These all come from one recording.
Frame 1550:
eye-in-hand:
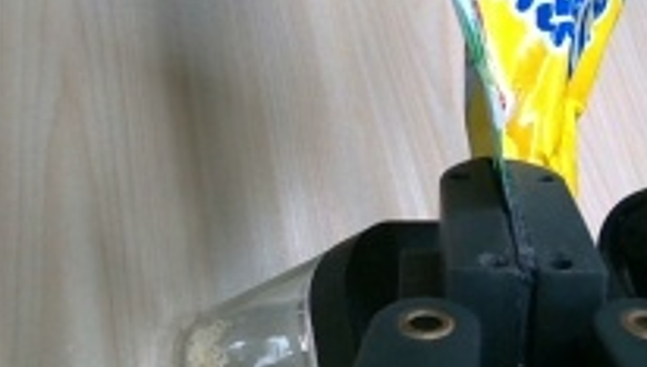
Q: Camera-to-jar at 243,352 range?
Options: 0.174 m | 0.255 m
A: 0.174 m
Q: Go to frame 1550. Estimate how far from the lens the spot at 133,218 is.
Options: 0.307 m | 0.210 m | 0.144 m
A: 0.210 m
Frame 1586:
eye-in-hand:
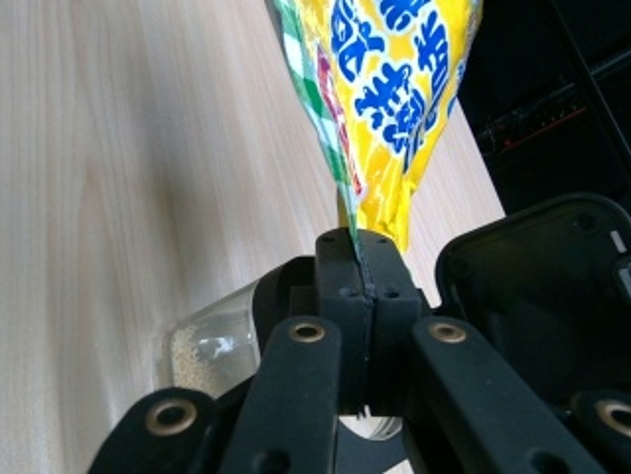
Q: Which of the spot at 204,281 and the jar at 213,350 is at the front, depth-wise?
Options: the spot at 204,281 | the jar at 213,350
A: the jar at 213,350
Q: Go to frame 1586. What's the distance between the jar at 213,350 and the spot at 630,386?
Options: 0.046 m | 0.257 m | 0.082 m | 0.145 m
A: 0.145 m
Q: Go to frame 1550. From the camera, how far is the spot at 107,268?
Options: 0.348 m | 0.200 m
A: 0.200 m
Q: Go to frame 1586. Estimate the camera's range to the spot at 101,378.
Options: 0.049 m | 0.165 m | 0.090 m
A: 0.165 m
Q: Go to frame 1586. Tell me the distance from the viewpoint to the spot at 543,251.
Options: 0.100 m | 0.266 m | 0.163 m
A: 0.163 m
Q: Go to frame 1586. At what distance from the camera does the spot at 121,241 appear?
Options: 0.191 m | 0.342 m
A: 0.191 m
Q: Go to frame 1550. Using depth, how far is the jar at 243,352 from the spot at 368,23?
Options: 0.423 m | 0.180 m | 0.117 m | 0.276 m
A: 0.180 m
